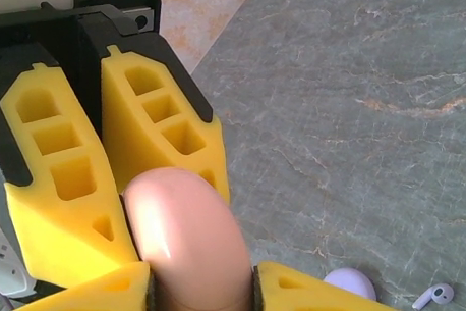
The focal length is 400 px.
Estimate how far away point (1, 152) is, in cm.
9.5
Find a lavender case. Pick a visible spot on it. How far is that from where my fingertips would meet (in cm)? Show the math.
Where the fingertips would meet: pixel (206, 282), depth ≈ 9.3 cm
Lavender case: pixel (350, 280), depth ≈ 33.6 cm
Ahead = object depth − fingertip depth = 33.6 − 9.3 = 24.3 cm
Right of the fingertips ≈ 12.4 cm
Down from the fingertips ≈ 9.1 cm
Distance = √(ahead² + right² + down²) = √(24.3² + 12.4² + 9.1²) = 28.8 cm
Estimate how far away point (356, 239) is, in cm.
36.9
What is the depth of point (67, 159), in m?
0.10
